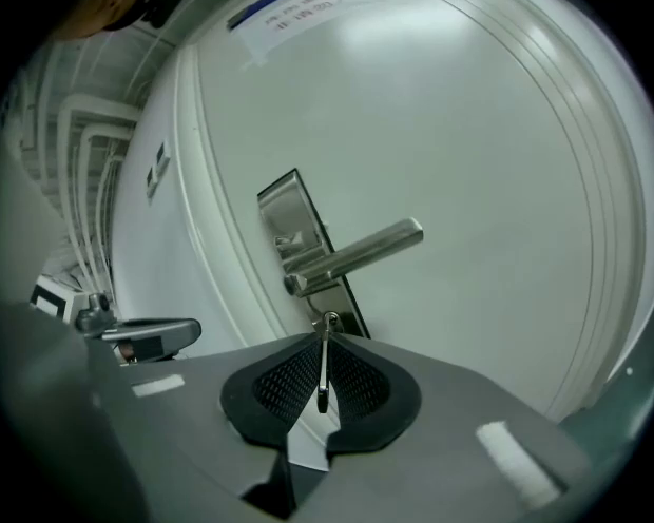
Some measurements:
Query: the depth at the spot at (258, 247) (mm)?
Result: 215
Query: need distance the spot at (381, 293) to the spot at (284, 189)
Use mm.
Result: 167
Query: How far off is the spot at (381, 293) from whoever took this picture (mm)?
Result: 175
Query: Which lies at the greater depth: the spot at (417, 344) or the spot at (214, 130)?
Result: spot at (214, 130)
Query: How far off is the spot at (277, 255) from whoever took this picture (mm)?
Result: 206
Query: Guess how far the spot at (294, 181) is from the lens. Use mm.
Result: 171
